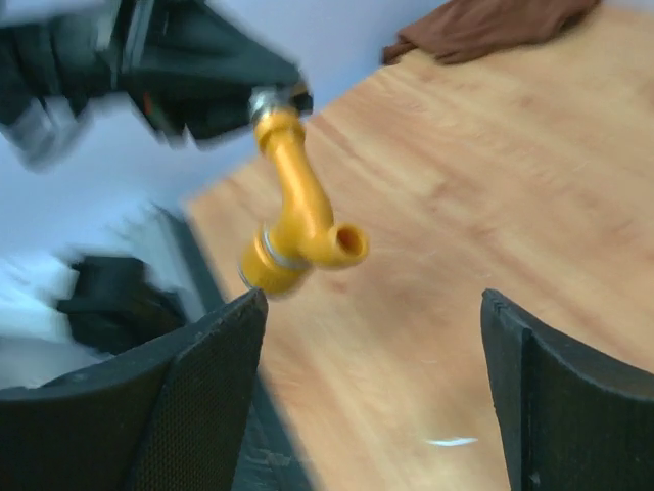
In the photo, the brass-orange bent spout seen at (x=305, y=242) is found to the left of the gripper.
